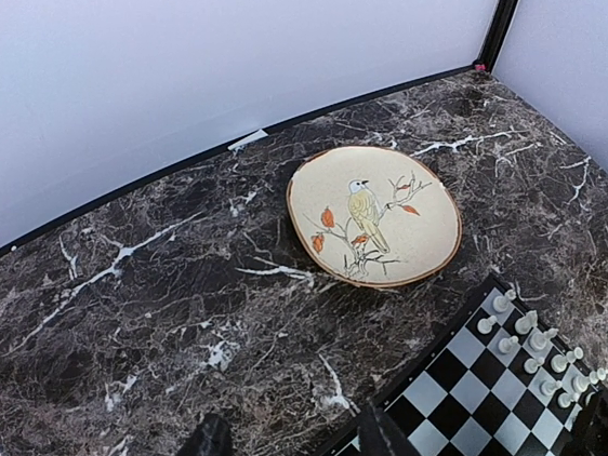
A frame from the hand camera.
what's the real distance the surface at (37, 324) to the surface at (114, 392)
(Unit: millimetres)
About 126 mm.

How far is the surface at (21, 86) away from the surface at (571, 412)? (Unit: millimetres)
About 659 mm.

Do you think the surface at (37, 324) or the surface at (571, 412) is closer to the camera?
The surface at (571, 412).

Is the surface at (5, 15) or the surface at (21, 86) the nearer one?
The surface at (5, 15).

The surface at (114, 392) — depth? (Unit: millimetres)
About 295 mm.

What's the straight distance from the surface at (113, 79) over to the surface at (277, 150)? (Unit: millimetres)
About 231 mm.

